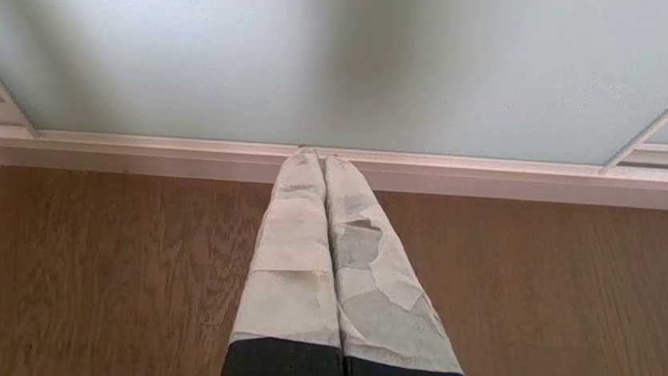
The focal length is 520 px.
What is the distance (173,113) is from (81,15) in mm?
185

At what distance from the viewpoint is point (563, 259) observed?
2.733ft

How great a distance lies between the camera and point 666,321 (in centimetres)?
80.8

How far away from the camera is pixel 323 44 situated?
0.566 metres

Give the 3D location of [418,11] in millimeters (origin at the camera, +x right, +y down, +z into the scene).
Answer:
(82, -176, 529)

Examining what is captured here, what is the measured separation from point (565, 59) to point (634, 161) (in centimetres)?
30.7

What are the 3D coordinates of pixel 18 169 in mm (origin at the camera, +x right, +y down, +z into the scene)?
(-497, -29, 756)

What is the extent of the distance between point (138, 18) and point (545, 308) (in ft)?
2.226

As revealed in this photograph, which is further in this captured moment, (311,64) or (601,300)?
(601,300)

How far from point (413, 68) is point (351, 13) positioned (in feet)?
0.365

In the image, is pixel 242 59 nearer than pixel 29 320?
Yes

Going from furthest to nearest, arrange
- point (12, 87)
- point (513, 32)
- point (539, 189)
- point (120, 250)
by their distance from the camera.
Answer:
point (539, 189) > point (120, 250) > point (12, 87) > point (513, 32)

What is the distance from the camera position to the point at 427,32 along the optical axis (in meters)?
0.556

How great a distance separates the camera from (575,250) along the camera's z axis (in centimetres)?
84.3

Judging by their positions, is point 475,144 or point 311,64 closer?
point 311,64

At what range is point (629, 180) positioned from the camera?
81.7 centimetres

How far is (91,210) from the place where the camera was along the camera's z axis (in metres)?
0.745

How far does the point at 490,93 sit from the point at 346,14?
21.9 centimetres

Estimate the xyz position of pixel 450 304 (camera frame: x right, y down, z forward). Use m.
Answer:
(0.165, 0.170, 0.770)

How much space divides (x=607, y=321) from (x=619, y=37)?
42.8cm

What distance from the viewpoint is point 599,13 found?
1.775 feet

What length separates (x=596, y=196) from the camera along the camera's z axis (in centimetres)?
85.7

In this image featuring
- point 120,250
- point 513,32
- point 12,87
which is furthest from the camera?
point 120,250
